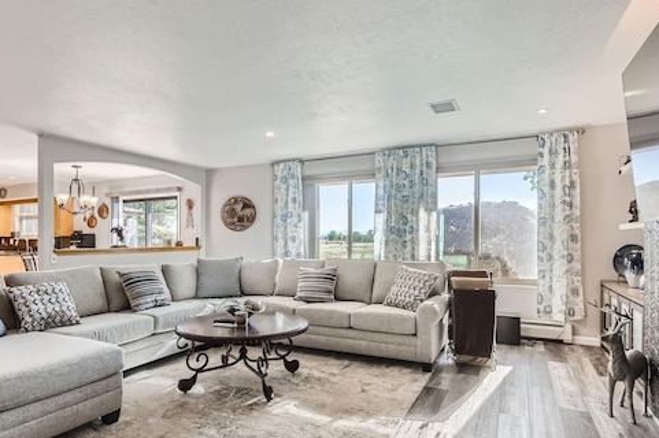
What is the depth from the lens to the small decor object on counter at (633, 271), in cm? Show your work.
Opposite edges: (633, 250), (634, 288)
Physical size across the view: about 37.5 cm
Size in the image = sqrt((634 - 633)^2 + (288 - 250)^2) = 38 px
Focal length: about 400 px
Distance from the camera = focal length * physical size / size in the image = 400 * 37.5 / 38 = 394.7 cm
